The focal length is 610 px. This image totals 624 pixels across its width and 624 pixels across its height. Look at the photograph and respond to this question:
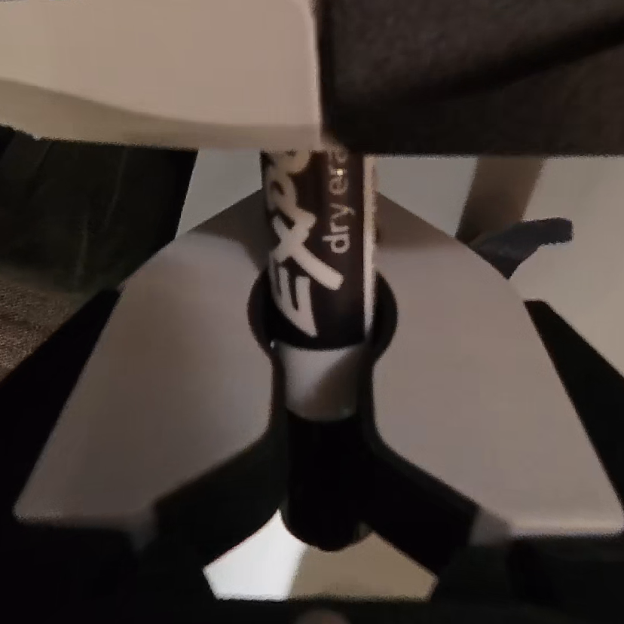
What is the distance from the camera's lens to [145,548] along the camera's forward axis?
6.7 cm

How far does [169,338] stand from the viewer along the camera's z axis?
0.294ft

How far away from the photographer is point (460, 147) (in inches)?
2.04

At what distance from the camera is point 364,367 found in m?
0.10

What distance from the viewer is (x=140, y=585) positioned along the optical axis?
0.06m

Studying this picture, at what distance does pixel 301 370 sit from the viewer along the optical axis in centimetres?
9.7

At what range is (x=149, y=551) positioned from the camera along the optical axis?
0.07 m

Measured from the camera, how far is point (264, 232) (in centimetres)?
11.1
